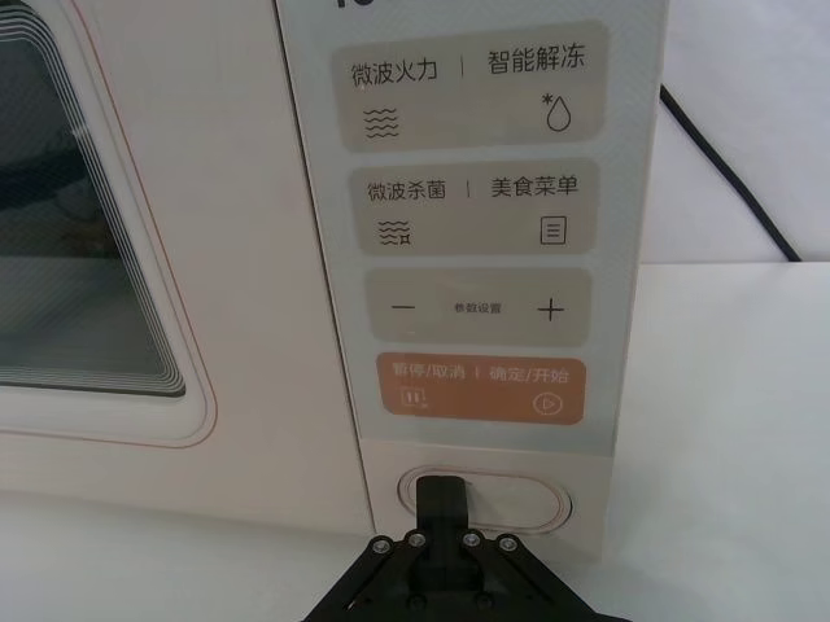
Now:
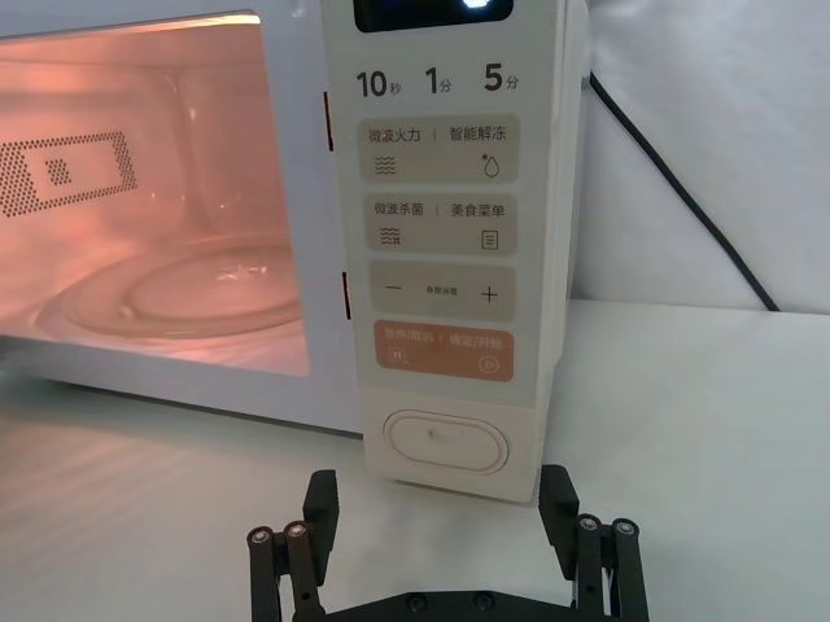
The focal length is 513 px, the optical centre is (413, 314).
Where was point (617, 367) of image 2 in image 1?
[644, 347]
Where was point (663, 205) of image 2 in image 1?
[671, 150]
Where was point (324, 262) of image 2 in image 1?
[295, 277]
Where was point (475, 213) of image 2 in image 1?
[530, 190]
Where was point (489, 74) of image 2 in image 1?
out of view
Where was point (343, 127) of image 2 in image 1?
[306, 64]
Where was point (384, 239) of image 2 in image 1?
[386, 237]
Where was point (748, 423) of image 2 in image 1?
[815, 407]
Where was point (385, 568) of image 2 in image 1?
out of view
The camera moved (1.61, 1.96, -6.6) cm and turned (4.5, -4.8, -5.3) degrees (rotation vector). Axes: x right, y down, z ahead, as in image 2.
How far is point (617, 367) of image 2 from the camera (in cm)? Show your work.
Match in image 1: (644, 347)
Lens distortion: small
Without the rotation = (644, 347) rotated by (-4.5, 4.8, 5.3) degrees = (694, 415)
Parallax in x = 694 - 617 = 77 px
Pixels from centre = 694 - 413 = 281 px
Depth = (focal length × move right - pixels from centre × move ahead) / parallax = (513 × 1.61 - 281 × (-6.6)) / 77 = (825.93 - (-1854.6)) / 77 = 2680.53 / 77 = 34.8 cm
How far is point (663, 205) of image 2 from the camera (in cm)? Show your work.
Match in image 1: (671, 150)
Lens distortion: small
Without the rotation = (671, 150) rotated by (-4.5, 4.8, 5.3) degrees = (734, 214)
Parallax in x = 734 - 663 = 71 px
Pixels from centre = 734 - 413 = 321 px
Depth = (focal length × move right - pixels from centre × move ahead) / parallax = (513 × 1.61 - 321 × (-6.6)) / 71 = (825.93 - (-2118.6)) / 71 = 2944.53 / 71 = 41.5 cm
